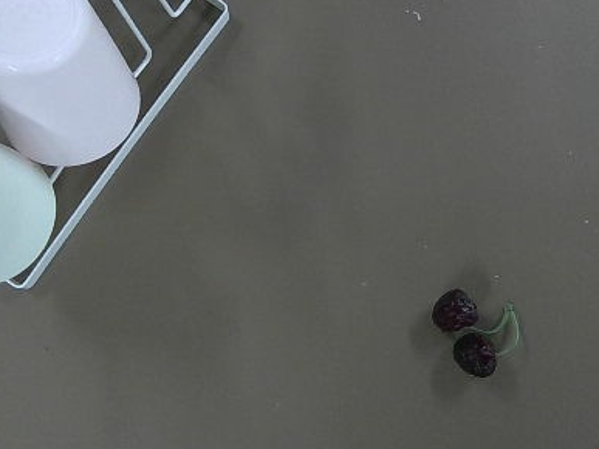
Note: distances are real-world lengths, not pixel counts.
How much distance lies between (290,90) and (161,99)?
8.5cm

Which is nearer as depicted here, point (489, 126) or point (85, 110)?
point (85, 110)

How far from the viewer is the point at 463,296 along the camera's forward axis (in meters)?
0.442

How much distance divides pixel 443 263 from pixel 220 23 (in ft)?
0.705

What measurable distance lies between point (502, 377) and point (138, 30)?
1.017 ft

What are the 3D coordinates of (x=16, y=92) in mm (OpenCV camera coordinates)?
(-128, -60, 319)

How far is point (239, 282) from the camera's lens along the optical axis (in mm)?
457

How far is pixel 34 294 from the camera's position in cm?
45.3

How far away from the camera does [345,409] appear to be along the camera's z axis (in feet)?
1.470

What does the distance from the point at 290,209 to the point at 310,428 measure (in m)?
0.134

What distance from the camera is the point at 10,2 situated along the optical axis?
313 millimetres

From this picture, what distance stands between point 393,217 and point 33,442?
26.1 cm

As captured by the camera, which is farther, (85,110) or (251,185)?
(251,185)

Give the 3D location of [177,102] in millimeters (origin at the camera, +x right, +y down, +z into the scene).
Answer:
(-81, -81, 471)

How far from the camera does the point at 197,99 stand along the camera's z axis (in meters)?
0.472

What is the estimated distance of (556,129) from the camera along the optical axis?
0.475m

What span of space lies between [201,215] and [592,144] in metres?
0.258

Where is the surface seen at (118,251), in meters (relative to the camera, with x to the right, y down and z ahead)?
(-0.115, 0.017, 0.458)

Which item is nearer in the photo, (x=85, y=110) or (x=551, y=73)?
(x=85, y=110)

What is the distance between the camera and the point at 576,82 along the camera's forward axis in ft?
1.574

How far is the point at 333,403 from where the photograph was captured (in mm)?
448
